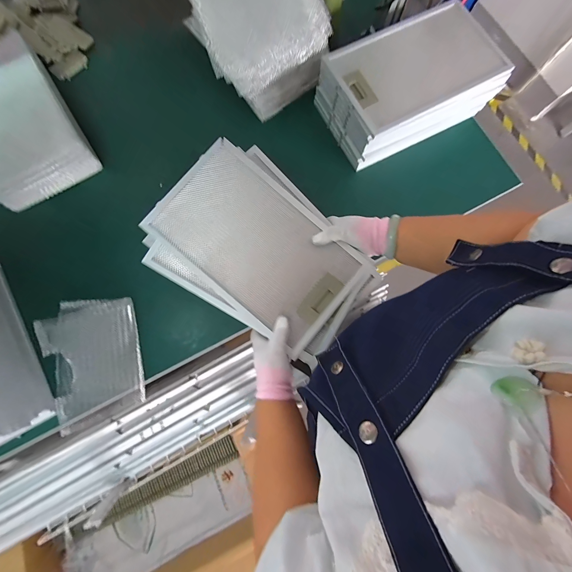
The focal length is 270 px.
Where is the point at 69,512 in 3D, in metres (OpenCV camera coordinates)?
(-0.514, 0.539, 0.657)

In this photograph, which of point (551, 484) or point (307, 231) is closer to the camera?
point (551, 484)

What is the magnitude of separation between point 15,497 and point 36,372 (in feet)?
1.106

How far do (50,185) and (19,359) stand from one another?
354 millimetres

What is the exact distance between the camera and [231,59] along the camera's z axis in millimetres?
501

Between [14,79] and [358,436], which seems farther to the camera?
[14,79]

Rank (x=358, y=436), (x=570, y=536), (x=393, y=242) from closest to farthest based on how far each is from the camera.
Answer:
(x=570, y=536), (x=358, y=436), (x=393, y=242)

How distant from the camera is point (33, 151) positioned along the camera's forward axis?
0.556m

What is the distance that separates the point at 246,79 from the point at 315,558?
0.676 metres

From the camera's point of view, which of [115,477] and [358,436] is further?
[115,477]

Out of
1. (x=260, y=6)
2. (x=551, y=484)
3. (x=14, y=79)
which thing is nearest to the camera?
(x=551, y=484)

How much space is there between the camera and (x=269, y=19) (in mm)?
494

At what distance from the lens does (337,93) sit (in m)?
0.561

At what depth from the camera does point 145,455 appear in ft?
2.185

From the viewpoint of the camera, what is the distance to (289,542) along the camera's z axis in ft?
0.656

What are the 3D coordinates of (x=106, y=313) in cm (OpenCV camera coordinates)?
(-33.4, 5.2, 51.1)

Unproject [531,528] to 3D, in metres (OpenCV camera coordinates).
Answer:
(0.106, 0.104, 0.117)

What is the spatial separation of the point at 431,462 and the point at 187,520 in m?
0.869

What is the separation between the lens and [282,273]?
46.6 centimetres

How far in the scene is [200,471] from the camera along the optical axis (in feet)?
2.491

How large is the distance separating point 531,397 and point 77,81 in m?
0.969

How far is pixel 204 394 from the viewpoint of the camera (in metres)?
0.675

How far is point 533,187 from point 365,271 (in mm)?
1665
